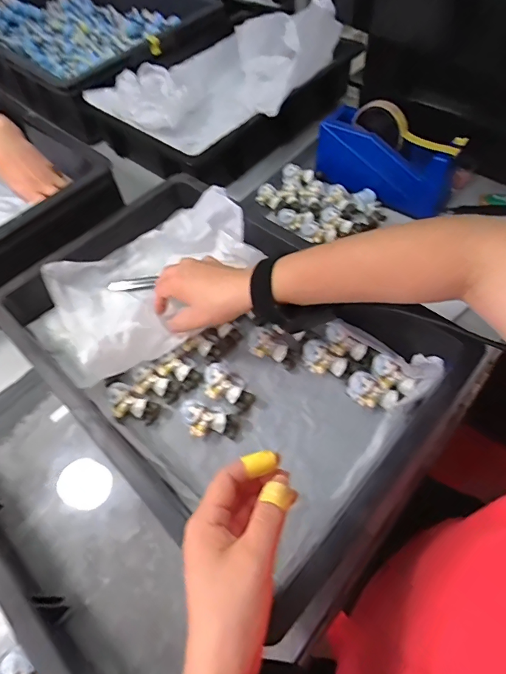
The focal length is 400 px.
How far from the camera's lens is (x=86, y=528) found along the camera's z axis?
0.41 m

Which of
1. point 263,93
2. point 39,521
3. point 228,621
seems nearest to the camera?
point 228,621

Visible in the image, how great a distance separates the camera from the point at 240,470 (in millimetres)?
289

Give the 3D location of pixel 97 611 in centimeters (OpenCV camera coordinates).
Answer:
(-14.0, 24.5, 37.0)

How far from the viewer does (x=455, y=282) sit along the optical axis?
0.33 meters

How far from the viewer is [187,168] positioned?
1.948 ft

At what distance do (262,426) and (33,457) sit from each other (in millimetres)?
259

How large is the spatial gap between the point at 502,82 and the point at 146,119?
52.3cm

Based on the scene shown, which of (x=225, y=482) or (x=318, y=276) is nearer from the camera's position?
(x=225, y=482)

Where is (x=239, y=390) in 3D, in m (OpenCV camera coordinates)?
(-0.015, 0.058, 0.450)

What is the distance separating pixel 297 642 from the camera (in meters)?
0.35

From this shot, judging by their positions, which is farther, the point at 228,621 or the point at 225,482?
the point at 225,482

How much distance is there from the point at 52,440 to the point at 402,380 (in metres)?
0.40

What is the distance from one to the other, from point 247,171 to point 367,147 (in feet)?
0.67

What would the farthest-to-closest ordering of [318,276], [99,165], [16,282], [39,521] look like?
[99,165] → [16,282] → [39,521] → [318,276]

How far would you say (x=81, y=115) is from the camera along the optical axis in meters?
0.70

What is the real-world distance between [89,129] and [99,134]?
27 millimetres

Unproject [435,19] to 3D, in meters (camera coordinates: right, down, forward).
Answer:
(0.211, -0.368, 0.456)

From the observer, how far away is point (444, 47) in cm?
47.7

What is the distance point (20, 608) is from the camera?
0.966 feet

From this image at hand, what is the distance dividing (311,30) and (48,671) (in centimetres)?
72.1

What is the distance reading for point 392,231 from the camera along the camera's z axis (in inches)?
12.95

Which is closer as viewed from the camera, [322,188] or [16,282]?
[16,282]
